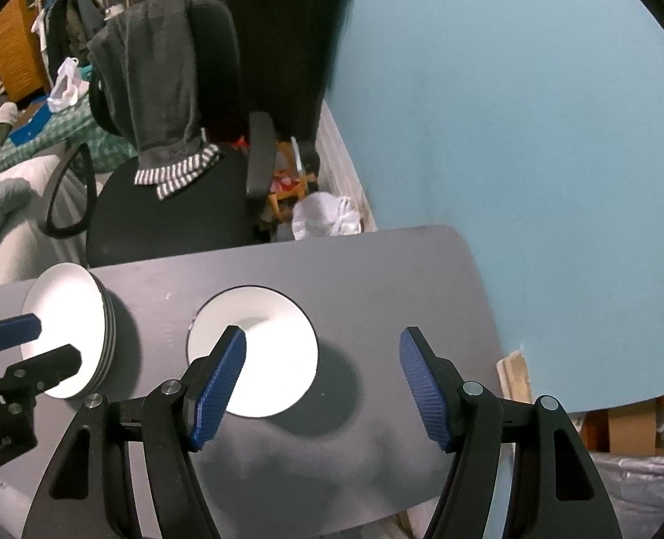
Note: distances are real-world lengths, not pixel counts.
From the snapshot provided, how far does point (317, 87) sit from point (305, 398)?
976 millimetres

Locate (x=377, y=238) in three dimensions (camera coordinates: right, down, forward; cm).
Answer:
(6.2, -4.2, 38.0)

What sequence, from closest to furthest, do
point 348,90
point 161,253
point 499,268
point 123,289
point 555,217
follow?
1. point 555,217
2. point 123,289
3. point 499,268
4. point 161,253
5. point 348,90

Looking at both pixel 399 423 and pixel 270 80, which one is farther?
pixel 270 80

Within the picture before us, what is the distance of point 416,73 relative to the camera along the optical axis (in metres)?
0.400

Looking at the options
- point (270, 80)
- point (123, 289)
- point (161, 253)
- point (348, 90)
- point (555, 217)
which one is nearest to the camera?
point (555, 217)

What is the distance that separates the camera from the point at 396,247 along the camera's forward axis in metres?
0.379

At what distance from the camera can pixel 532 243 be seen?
277 millimetres

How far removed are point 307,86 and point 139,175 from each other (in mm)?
636

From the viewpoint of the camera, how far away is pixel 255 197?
1.495 feet

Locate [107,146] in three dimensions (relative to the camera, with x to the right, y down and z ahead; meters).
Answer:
(-1.096, -0.595, 0.955)

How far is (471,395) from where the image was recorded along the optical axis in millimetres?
70

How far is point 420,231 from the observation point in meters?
0.397

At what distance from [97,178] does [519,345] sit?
1734 millimetres

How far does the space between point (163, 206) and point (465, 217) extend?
0.639 m

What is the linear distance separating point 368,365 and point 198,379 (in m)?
0.260

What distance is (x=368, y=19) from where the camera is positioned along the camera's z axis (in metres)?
0.473

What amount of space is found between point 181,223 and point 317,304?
43.0cm

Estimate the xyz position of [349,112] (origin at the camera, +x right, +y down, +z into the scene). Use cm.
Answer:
(5.4, -45.2, 72.6)

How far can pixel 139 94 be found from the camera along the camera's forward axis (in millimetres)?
472

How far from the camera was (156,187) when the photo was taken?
59.3 cm

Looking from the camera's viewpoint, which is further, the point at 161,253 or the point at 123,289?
the point at 161,253

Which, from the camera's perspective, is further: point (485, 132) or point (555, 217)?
point (485, 132)
